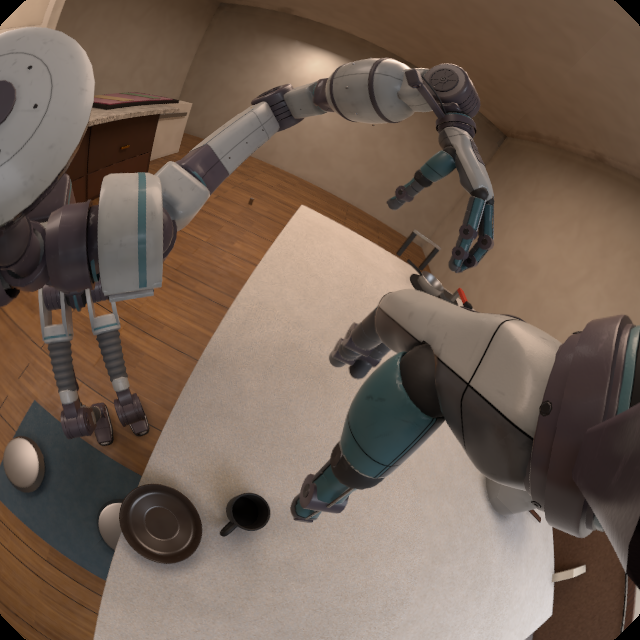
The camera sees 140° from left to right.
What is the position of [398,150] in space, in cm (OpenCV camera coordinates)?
(139.8, -301.8, 384.8)

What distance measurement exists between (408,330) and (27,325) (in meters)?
1.981

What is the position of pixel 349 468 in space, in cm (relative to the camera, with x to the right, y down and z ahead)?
(1.4, 6.8, 10.7)

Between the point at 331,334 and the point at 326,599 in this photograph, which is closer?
the point at 326,599

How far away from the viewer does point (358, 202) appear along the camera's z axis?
4.659 metres

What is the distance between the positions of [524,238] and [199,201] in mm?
3407

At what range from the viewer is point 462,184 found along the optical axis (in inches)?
10.97

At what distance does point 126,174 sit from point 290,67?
4990 millimetres

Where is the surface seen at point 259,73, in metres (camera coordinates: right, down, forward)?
(-1.082, -4.410, 3.122)

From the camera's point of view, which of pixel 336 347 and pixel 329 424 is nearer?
pixel 336 347

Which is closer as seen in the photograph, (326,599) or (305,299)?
(326,599)

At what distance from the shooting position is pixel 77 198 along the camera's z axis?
1.488 m

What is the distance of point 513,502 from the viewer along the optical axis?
596 mm

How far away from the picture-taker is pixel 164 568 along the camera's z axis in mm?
265

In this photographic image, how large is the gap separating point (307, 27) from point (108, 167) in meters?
4.021

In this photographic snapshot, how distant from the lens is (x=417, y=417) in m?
0.087

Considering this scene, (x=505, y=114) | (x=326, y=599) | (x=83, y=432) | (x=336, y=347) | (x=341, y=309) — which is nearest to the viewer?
(x=336, y=347)

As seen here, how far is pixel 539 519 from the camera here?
690 millimetres

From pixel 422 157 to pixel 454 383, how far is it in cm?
510.9

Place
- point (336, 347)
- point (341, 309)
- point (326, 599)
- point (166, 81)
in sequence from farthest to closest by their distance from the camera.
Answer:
point (166, 81)
point (341, 309)
point (326, 599)
point (336, 347)

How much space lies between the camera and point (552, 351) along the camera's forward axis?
5.6cm

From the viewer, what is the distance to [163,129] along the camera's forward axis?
246.9 cm

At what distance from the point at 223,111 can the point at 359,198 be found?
322.9 cm
